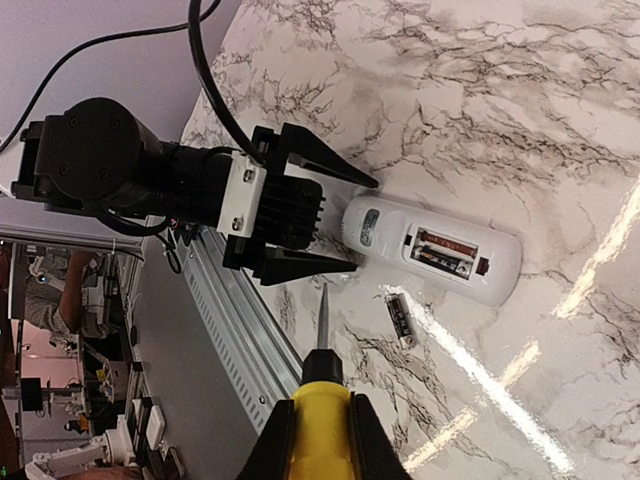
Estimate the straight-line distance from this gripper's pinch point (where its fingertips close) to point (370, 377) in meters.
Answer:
0.180

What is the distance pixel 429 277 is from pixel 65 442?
12.415 ft

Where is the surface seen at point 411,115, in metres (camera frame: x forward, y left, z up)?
(0.256, -0.079, 0.097)

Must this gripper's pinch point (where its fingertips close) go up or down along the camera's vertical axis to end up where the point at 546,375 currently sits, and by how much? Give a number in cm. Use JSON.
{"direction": "down", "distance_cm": 3.0}

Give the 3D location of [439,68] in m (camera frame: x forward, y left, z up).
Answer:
(0.238, -0.101, 0.133)

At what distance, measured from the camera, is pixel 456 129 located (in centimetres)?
22.5

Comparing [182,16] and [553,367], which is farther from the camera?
[182,16]

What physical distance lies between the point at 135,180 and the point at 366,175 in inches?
6.52

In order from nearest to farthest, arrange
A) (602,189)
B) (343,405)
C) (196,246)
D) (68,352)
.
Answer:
(343,405) → (602,189) → (196,246) → (68,352)

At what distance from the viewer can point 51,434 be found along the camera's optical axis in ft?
7.460

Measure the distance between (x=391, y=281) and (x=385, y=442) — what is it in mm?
194

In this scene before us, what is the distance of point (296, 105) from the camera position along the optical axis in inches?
14.77

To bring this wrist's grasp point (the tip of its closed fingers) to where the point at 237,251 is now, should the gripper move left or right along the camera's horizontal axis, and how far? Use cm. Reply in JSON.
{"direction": "left", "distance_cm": 5.4}

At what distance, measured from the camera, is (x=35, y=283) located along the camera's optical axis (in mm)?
929

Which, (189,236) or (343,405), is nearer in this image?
(343,405)

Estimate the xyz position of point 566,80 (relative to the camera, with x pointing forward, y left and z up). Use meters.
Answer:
(0.162, -0.162, 0.100)

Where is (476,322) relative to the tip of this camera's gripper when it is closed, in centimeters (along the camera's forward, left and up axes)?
(10.6, -10.3, -0.3)

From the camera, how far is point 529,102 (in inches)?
7.21

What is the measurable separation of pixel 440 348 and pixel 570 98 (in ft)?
0.613

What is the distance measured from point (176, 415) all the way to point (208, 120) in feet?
1.805

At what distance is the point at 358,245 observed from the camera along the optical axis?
26.0 cm

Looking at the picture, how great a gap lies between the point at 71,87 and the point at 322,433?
0.757 m

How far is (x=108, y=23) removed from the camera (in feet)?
1.657

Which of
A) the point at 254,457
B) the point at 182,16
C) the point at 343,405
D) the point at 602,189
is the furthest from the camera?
the point at 182,16

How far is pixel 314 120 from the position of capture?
34.7 centimetres

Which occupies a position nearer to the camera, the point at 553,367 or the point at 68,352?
the point at 553,367

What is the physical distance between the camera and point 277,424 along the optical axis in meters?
0.076
